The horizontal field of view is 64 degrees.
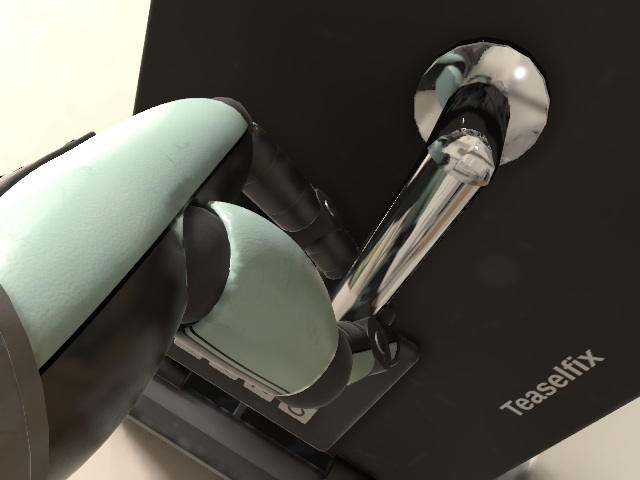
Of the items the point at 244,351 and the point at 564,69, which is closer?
the point at 244,351

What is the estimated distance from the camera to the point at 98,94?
75.3cm

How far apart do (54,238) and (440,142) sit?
88mm

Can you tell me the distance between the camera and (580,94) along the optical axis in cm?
14.6

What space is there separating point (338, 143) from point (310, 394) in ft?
0.323

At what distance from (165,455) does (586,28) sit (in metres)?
0.593

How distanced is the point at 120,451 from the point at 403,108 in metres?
0.555

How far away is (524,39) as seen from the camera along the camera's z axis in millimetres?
144

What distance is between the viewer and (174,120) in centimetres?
10.6

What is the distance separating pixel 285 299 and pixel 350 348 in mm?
37

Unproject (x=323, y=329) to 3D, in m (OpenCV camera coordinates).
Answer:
(0.001, 0.019, 0.109)

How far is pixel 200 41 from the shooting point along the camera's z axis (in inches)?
7.17

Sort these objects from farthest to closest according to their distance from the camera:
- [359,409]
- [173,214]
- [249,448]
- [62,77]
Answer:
[62,77] > [249,448] > [359,409] > [173,214]

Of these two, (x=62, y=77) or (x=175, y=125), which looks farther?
(x=62, y=77)

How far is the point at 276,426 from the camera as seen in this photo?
1.874 feet

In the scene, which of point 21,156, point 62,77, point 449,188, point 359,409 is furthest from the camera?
point 62,77

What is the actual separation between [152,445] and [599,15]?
0.599 m

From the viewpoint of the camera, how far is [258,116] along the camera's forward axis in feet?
0.626

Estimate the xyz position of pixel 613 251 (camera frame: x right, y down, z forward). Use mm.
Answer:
(98, 4, 169)

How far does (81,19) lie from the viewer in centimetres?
80.1

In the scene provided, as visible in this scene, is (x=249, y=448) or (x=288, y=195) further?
(x=249, y=448)

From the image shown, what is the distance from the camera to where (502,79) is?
0.146 metres

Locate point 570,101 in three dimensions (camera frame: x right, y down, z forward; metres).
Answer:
(0.073, -0.040, 0.148)
